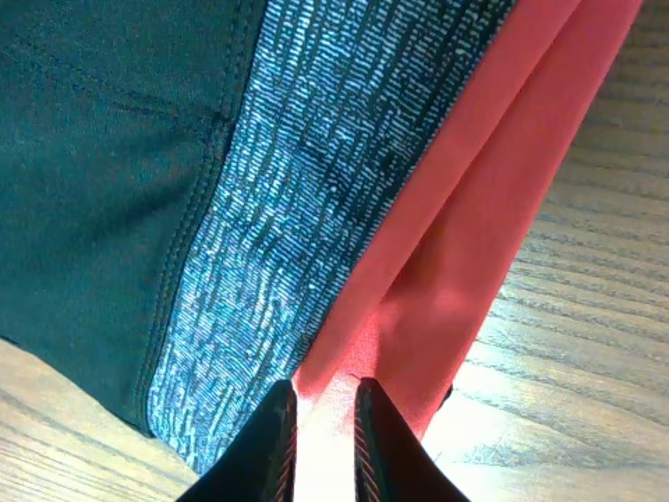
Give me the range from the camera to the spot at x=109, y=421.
~19.8 centimeters

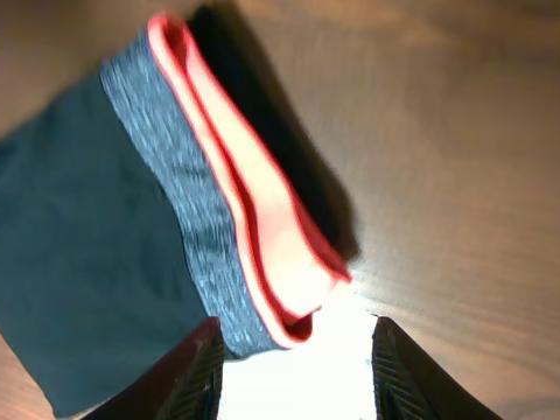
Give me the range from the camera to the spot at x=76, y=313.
~25.9 centimeters

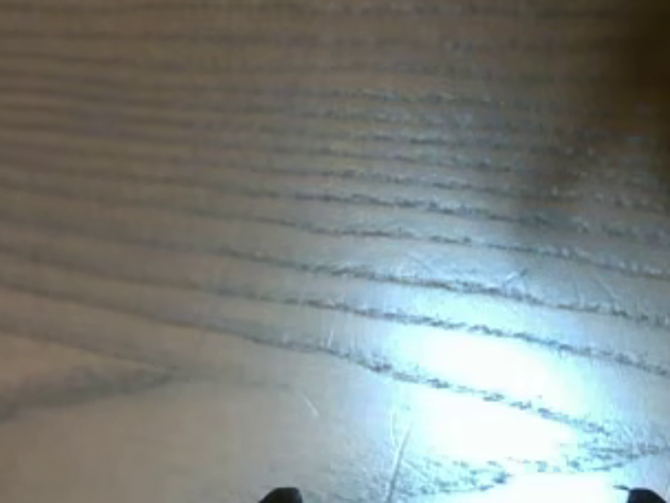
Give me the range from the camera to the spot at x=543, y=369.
~13.8 centimeters

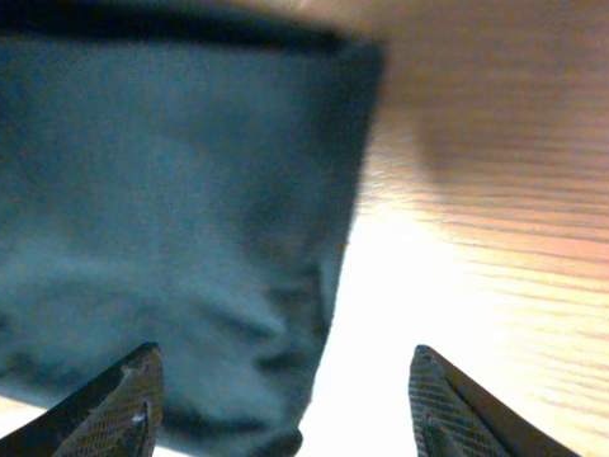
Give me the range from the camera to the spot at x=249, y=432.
~16.8 centimeters

